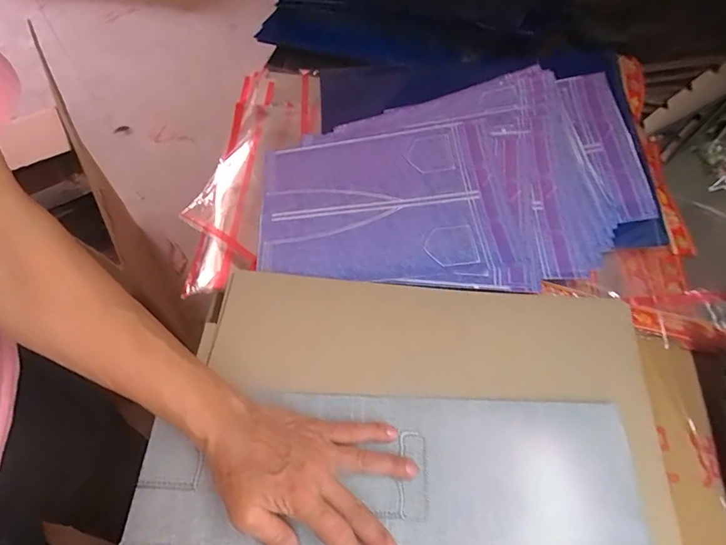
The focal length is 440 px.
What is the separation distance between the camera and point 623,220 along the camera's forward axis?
1.600 ft

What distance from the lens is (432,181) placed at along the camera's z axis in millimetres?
527

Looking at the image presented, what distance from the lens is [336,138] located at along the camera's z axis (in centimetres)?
57.5

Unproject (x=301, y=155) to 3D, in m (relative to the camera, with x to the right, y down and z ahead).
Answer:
(-0.079, -0.152, 0.568)

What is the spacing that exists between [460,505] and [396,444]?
65 millimetres

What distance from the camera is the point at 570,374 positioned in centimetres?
53.2

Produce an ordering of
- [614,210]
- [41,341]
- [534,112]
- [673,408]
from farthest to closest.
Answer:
[534,112] > [614,210] > [673,408] > [41,341]

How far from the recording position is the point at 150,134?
1753mm

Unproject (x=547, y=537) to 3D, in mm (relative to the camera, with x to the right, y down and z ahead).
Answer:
(134, 193, 318)

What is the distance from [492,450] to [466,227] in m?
0.24

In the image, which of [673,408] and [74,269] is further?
[673,408]

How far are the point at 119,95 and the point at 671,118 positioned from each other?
1.95 m

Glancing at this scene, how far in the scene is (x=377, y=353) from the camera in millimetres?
744

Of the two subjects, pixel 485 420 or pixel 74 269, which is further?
pixel 485 420

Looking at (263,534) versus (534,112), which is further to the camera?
(534,112)

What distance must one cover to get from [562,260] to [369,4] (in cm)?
47.5

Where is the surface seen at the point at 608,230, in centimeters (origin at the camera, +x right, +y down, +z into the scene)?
(26.6, -4.6, 47.3)

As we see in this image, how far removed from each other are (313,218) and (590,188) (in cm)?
32.7

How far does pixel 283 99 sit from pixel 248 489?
520 mm

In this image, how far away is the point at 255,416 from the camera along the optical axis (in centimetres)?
34.5

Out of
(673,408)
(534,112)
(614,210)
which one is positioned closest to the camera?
(673,408)

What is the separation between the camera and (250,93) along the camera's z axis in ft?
2.10

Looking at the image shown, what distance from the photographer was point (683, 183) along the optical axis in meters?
0.55
